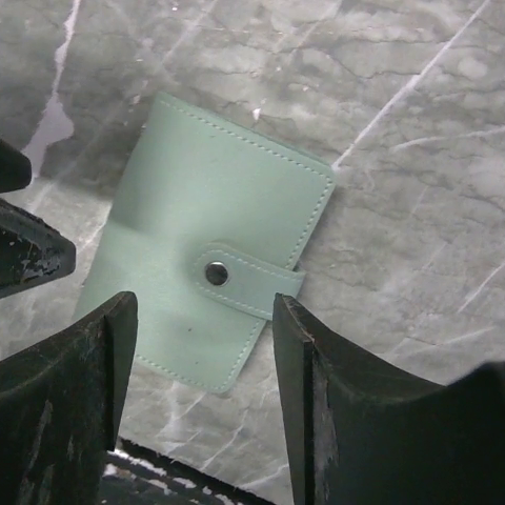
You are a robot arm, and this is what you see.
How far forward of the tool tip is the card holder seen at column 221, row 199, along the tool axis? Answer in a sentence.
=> The forward offset of the card holder seen at column 221, row 199 from the gripper's fingertips along the gripper's axis is 4.4 centimeters.
